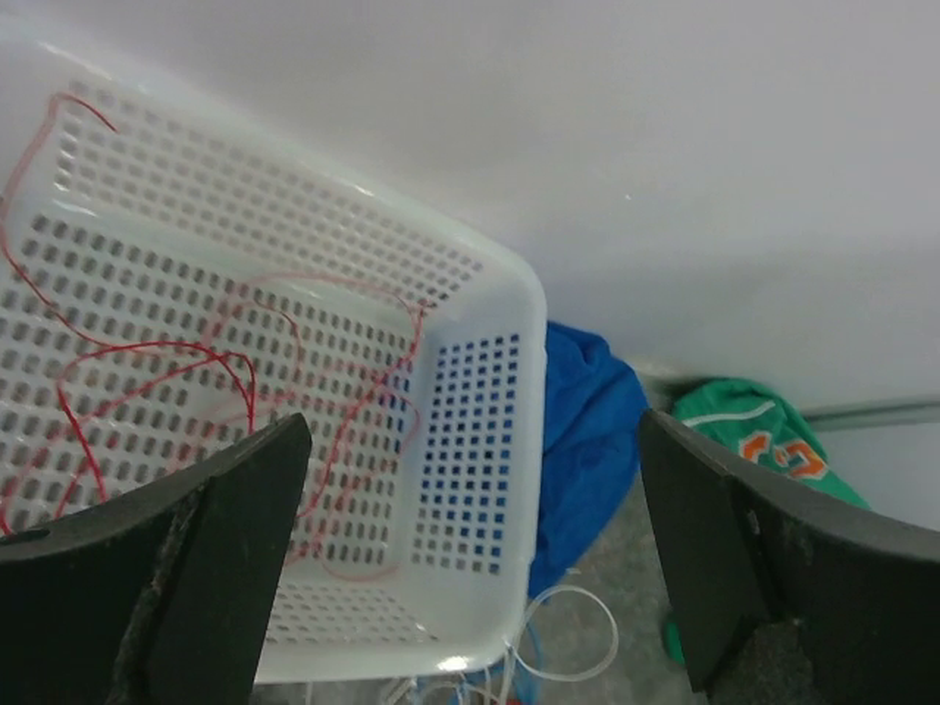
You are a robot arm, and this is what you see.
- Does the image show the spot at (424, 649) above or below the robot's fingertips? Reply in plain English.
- In the image, the spot at (424, 649) is below the robot's fingertips.
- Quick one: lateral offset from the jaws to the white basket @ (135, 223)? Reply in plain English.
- 205 millimetres to the left or so.
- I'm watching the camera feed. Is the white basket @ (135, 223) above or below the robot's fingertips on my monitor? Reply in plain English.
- In the picture, the white basket @ (135, 223) is above the robot's fingertips.
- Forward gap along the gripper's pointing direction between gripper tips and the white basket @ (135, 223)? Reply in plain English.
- It's 200 millimetres.
